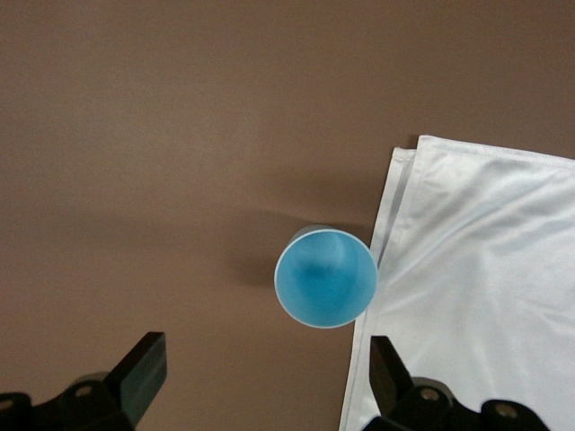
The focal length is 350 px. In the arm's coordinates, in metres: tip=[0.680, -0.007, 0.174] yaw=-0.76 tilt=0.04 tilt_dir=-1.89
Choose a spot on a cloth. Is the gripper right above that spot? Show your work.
Cloth: at (476, 287)
Going straight down, the gripper lands at: (274, 285)
Offset right in the picture ≈ 0.197 m
Offset up in the picture ≈ -0.032 m
Picture right, in the arm's axes = (cos(yaw), sin(yaw)) = (cos(-0.76), sin(-0.76)) = (0.725, -0.689)
Picture up, in the arm's axes = (-sin(yaw), cos(yaw)) = (0.689, 0.725)
Move = offset right × picture right + offset up × picture up = 0.197 × (0.725, -0.689) + (-0.032) × (0.689, 0.725) = (0.121, -0.159) m
Goal = tip + move = (0.680, -0.007) + (0.121, -0.159) = (0.801, -0.166) m
Distance to move = √(0.121² + (-0.159)²) = 0.200 m
Lined up (within 0.02 m)? 0.200 ≥ 0.02, so no
